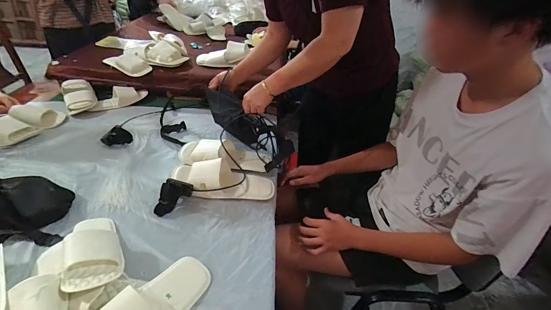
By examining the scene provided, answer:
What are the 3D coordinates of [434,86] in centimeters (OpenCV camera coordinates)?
(37.6, -16.2, 67.4)

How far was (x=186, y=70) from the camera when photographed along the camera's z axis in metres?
1.19

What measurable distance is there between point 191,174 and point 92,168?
282 mm

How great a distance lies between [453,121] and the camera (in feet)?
2.10

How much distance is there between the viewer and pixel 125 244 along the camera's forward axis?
62.5cm

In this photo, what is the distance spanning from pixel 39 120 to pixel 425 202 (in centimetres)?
118.0

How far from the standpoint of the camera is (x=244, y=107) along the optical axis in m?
0.85

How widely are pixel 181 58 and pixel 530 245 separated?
120.0 centimetres

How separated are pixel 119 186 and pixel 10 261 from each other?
252 millimetres

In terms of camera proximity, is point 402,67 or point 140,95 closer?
point 140,95

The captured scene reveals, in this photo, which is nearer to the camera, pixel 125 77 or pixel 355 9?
pixel 355 9

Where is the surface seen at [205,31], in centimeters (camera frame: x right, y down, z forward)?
(-37.8, -67.0, 154.5)

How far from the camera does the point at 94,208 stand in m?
0.69

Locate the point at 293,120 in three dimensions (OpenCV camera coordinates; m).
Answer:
(0.075, -0.146, 1.197)

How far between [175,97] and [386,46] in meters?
0.78

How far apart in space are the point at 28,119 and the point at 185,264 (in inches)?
29.97

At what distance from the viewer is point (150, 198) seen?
2.415ft

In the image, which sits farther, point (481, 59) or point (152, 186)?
point (152, 186)

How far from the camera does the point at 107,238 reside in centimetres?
56.2

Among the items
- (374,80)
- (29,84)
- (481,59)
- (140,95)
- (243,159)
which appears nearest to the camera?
(481,59)

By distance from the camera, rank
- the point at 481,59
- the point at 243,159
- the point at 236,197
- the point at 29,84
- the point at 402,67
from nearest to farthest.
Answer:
the point at 481,59
the point at 236,197
the point at 243,159
the point at 29,84
the point at 402,67

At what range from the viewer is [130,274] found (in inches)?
22.76

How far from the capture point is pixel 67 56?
1.16m
